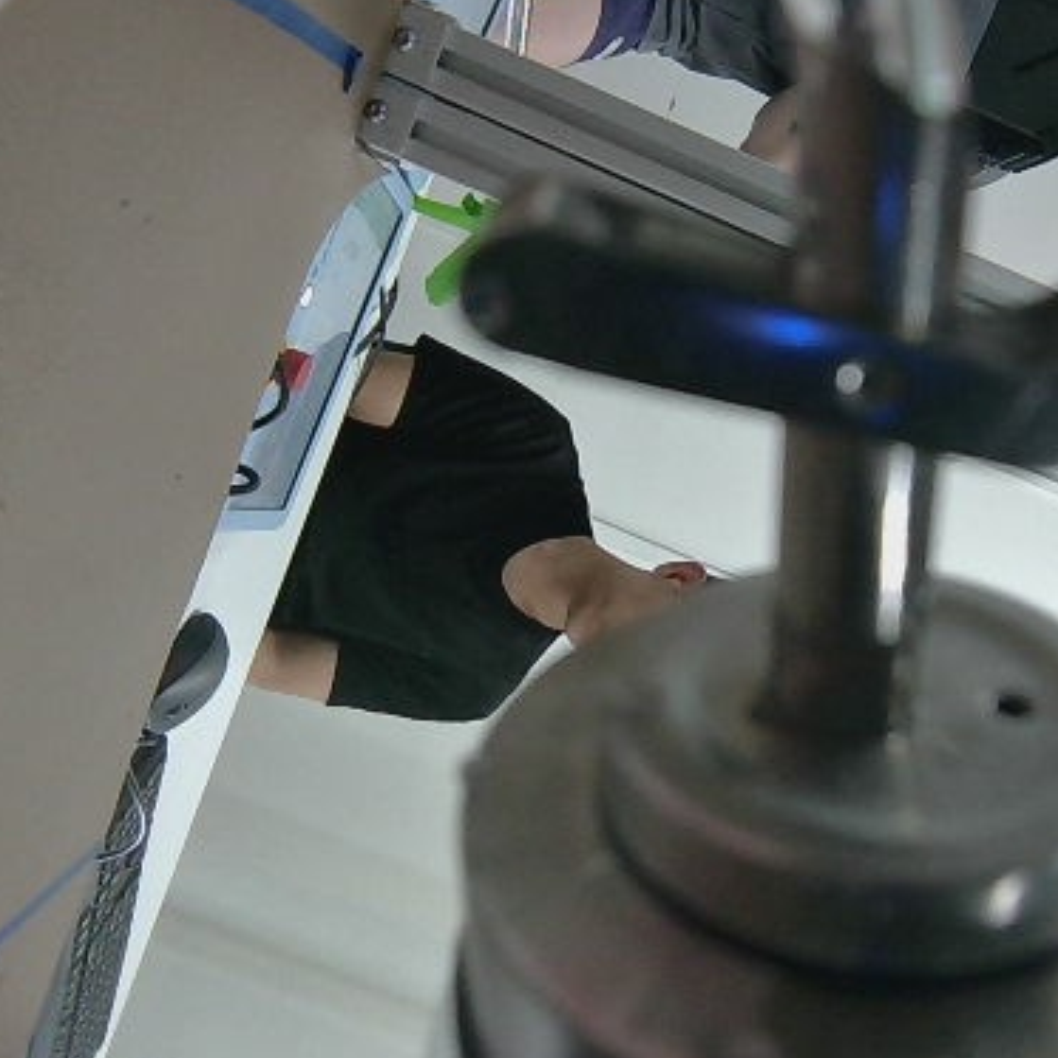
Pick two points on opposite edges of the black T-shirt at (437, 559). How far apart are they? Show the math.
Physical span ≈ 44.7 cm
Endpoints: (381, 709), (506, 377)
Span in the image = √((506 − 381)² + (709 − 377)²) = 355 px
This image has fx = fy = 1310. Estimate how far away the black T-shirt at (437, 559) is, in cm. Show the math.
Distance from the camera = focal length × physical span ÷ span in the image = 1310 × 44.7 ÷ 355 = 164.9 cm
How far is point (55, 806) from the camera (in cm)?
56.9
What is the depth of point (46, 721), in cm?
51.3
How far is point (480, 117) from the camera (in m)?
0.57
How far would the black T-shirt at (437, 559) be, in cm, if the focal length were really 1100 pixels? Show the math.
Distance from the camera = focal length × physical span ÷ span in the image = 1100 × 44.7 ÷ 355 = 138.5 cm
